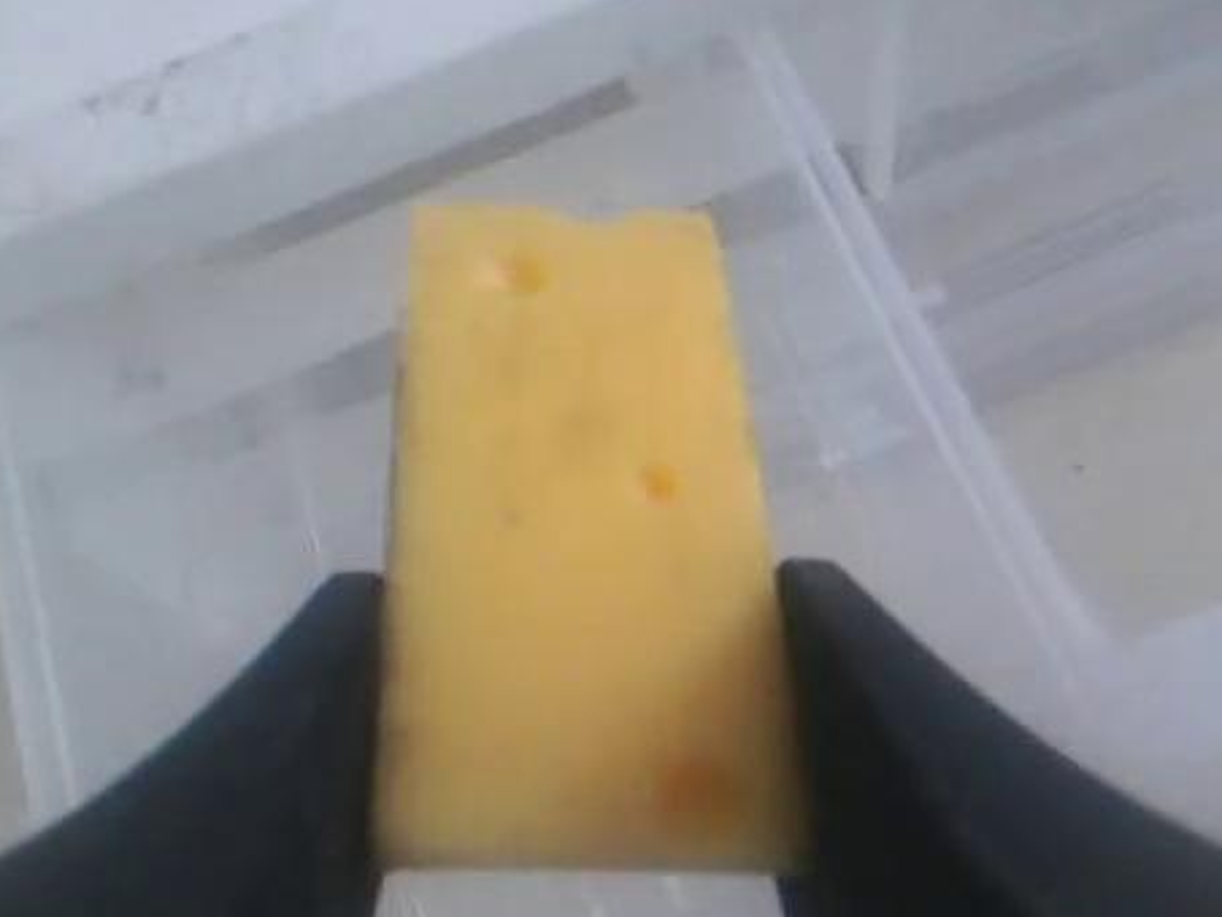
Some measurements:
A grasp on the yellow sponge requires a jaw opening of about 33 millimetres.
